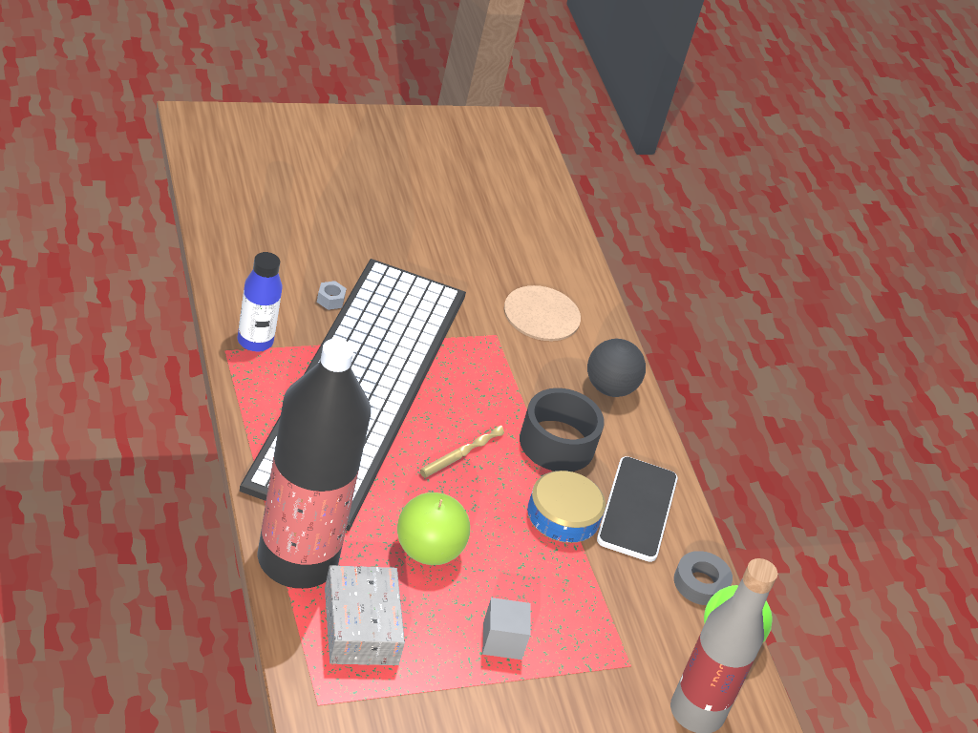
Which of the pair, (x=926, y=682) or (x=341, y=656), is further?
(x=926, y=682)

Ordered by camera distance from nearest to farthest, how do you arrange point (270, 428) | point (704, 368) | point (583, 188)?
point (270, 428)
point (704, 368)
point (583, 188)

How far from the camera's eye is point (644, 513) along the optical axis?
2.103 meters

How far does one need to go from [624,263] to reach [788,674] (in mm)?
1018

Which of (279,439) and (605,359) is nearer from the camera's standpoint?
(279,439)

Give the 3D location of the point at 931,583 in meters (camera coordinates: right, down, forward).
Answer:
(0.781, 0.383, 3.219)

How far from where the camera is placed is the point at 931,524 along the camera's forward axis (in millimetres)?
3327

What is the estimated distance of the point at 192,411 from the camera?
3168mm

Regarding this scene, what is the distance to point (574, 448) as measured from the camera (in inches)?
82.99

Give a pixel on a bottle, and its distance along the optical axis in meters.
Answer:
(261, 303), 2.127 meters

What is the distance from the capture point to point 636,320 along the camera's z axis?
3578 mm

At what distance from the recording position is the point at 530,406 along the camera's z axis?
84.04 inches

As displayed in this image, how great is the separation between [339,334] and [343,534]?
361 millimetres

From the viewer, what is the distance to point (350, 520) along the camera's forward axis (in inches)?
78.71

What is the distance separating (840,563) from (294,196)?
1.320m

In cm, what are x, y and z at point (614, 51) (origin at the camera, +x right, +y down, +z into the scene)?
(28.1, -70.5, 407.7)

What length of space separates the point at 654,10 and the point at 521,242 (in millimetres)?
1572

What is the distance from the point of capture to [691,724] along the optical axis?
1895 mm
